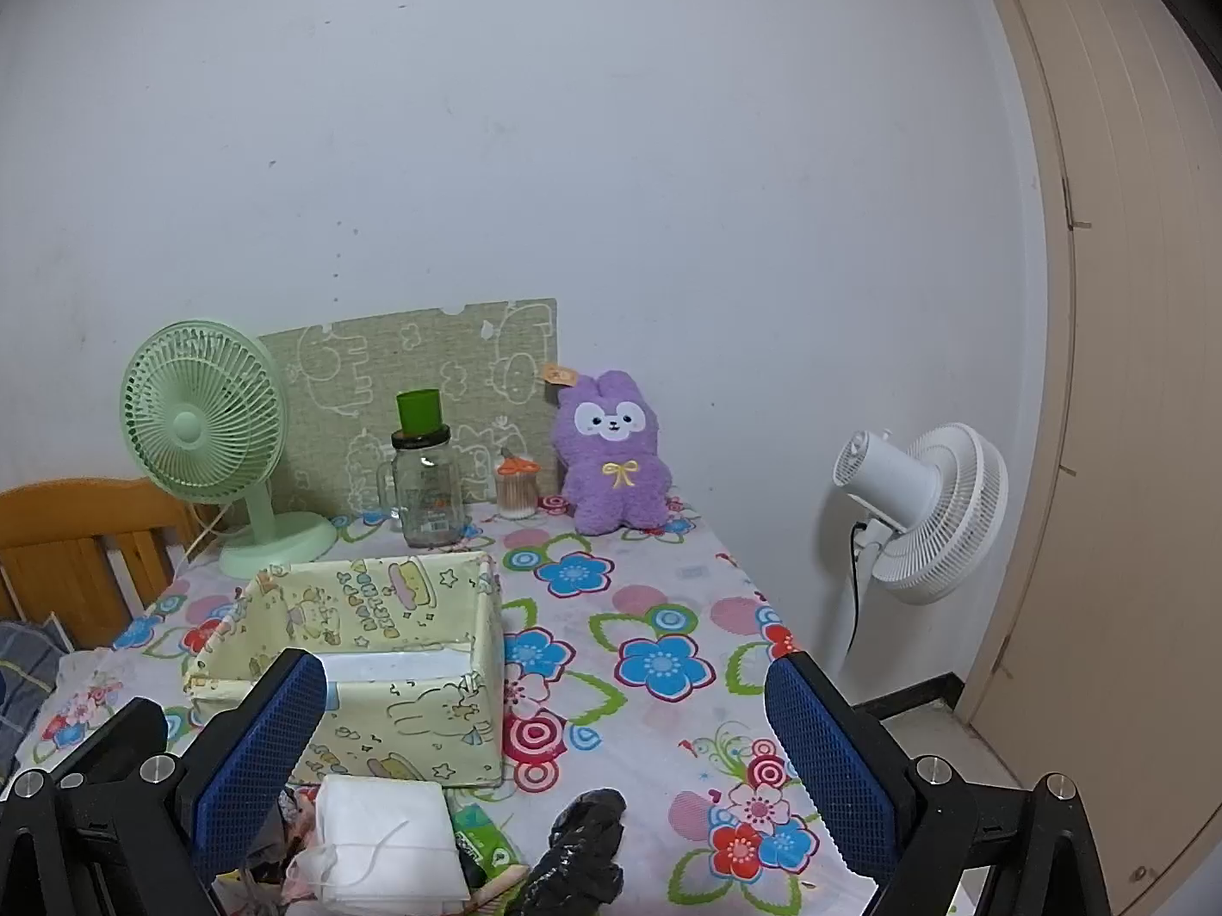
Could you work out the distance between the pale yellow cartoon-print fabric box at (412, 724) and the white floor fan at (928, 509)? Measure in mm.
722
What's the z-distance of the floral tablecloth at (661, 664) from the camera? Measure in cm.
40.9
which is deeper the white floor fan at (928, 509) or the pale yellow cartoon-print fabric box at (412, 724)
white floor fan
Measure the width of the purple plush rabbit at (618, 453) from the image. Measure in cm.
12.7
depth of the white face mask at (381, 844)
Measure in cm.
20.8
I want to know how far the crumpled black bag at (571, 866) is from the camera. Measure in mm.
210
